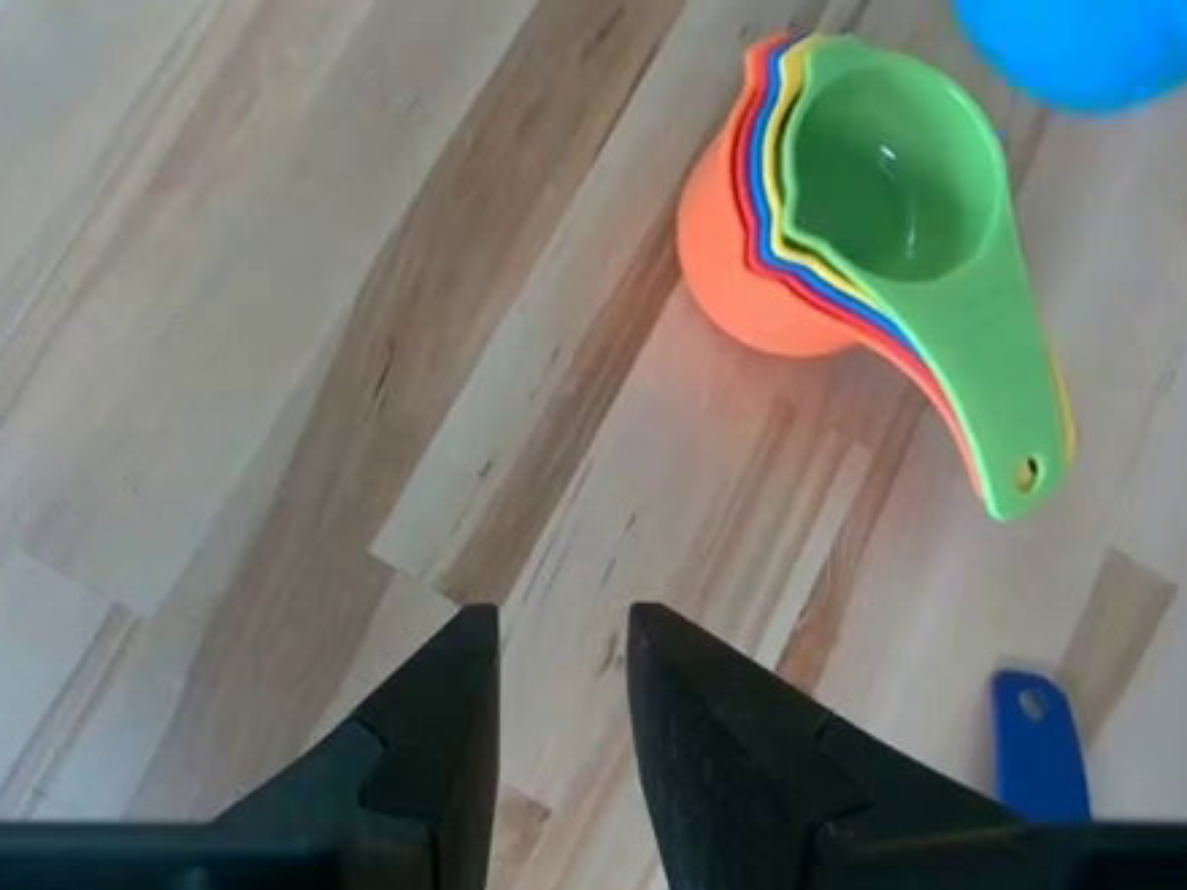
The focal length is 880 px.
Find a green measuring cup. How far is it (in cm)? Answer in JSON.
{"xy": [899, 212], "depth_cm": 25.7}
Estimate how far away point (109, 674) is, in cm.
24.9
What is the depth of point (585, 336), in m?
0.284
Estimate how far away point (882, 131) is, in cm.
25.1
